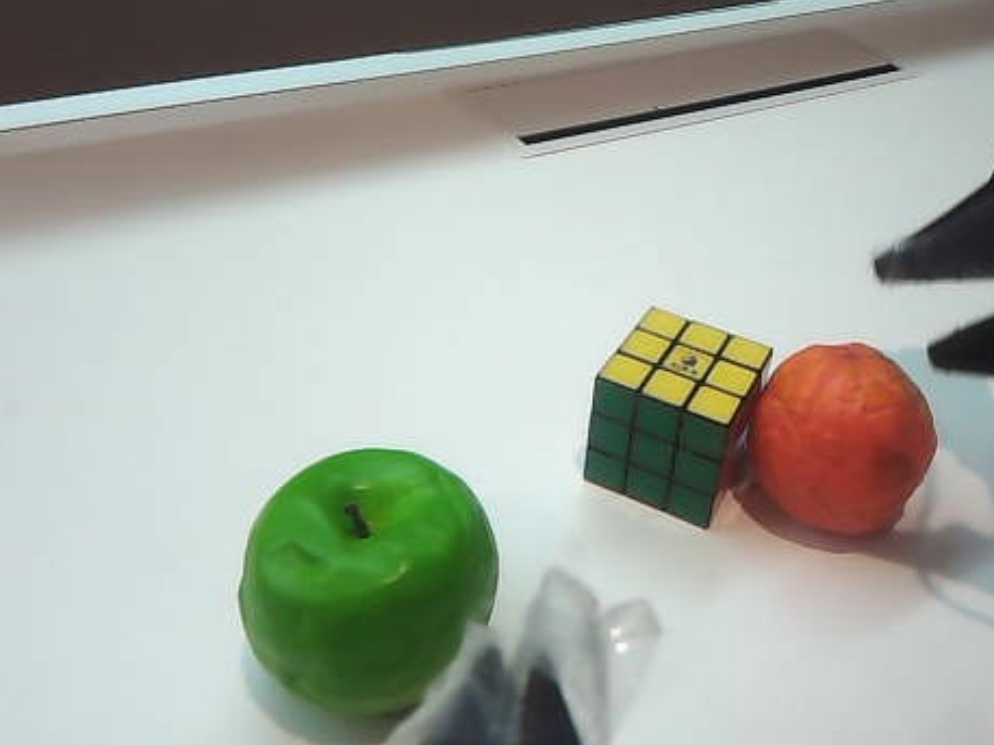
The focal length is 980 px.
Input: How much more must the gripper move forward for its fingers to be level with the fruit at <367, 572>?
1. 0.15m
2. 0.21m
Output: 1
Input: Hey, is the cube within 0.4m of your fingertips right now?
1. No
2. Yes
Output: 2
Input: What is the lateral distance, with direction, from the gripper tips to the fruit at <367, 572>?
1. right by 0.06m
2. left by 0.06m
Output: 2
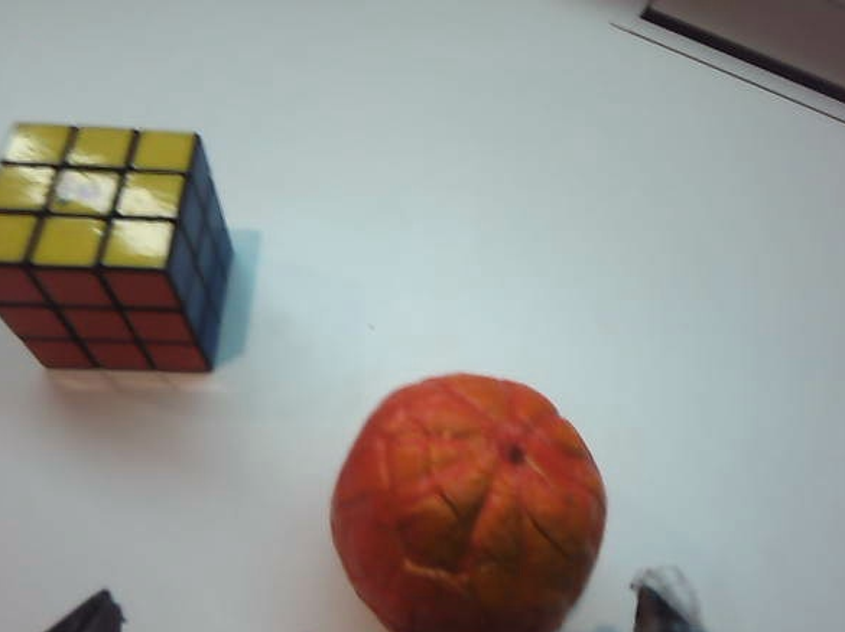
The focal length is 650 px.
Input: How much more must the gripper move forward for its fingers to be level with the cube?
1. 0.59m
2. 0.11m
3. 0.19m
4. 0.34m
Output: 2
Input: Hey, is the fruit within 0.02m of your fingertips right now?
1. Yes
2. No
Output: 2
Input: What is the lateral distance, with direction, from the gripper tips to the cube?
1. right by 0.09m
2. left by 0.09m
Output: 2
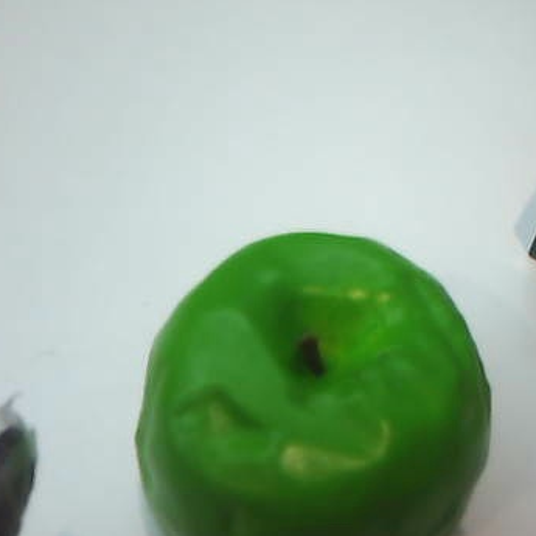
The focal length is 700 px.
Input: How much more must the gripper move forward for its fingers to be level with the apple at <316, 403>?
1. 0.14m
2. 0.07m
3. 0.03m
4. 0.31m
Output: 3
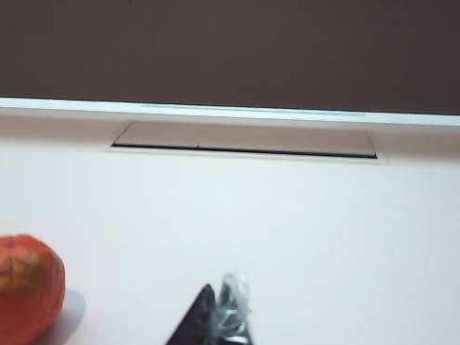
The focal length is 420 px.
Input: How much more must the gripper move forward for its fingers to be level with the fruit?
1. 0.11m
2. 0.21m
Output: 1
